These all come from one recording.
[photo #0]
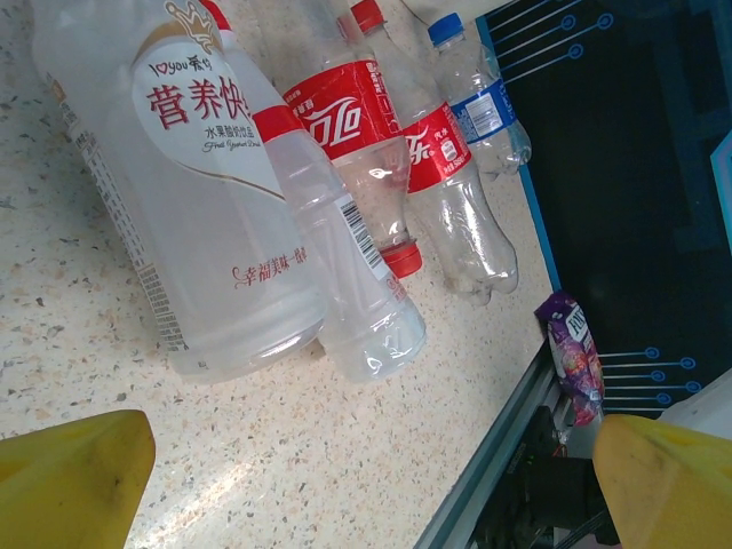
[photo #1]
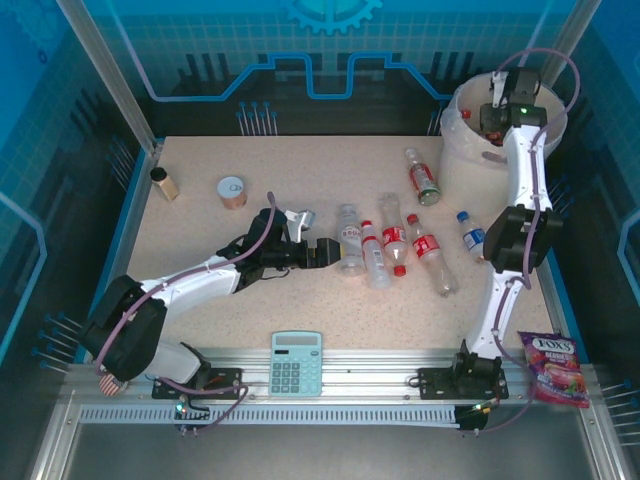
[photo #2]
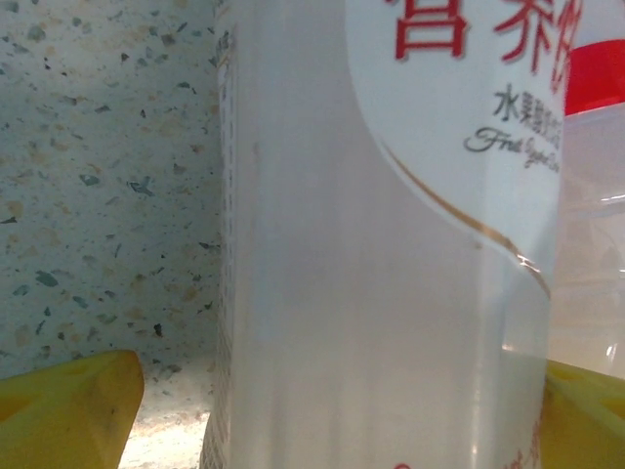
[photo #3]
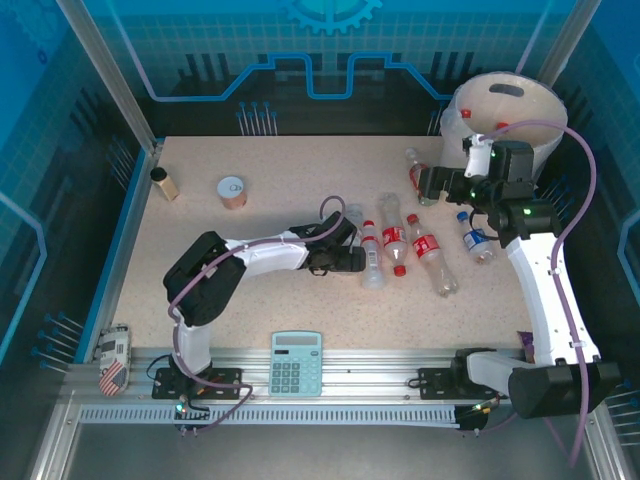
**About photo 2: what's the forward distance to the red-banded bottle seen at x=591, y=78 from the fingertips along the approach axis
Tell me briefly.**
About 0.8 in along the axis.

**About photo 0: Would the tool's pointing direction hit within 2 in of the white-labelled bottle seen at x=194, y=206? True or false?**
false

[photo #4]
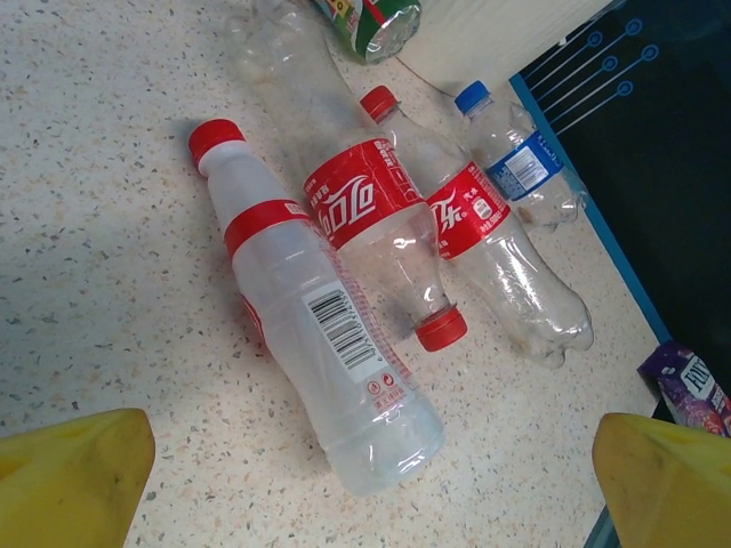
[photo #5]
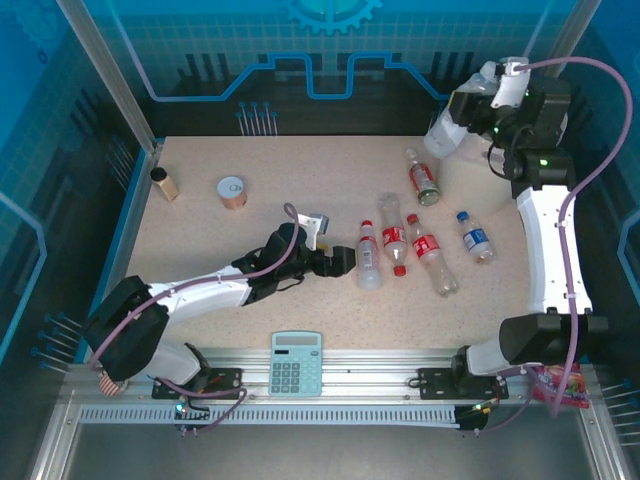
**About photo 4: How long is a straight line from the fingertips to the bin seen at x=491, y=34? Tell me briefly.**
Estimated at 15.7 in.

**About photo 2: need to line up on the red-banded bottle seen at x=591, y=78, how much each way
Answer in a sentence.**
Shift 2.3 in right and 2.6 in up.

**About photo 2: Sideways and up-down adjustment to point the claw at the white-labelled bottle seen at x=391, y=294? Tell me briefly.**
Approximately 0.4 in right and 1.6 in up.

